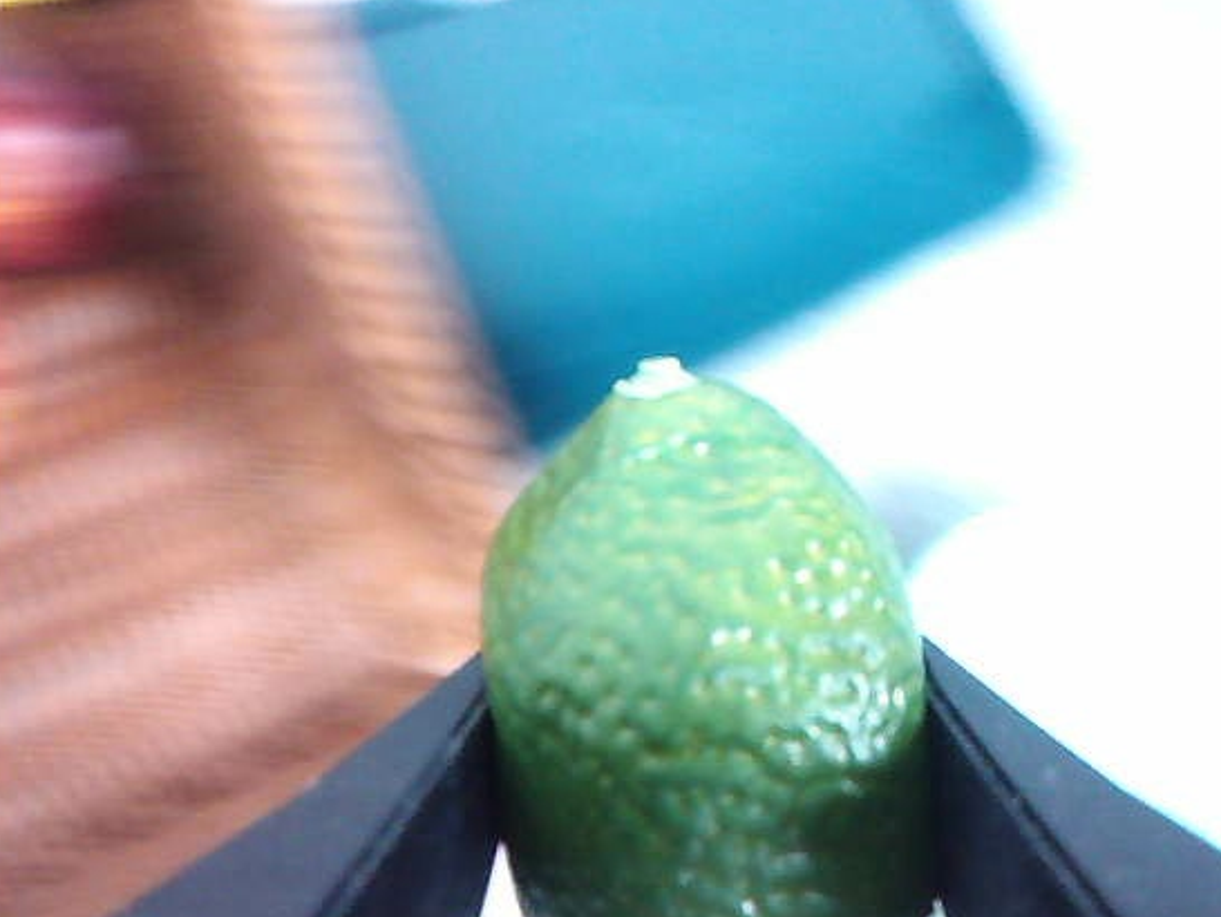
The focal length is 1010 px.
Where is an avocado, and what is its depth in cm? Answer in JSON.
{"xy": [710, 669], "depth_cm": 8.9}
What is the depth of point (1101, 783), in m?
0.09
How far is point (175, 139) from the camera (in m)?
0.29
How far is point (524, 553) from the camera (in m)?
0.10
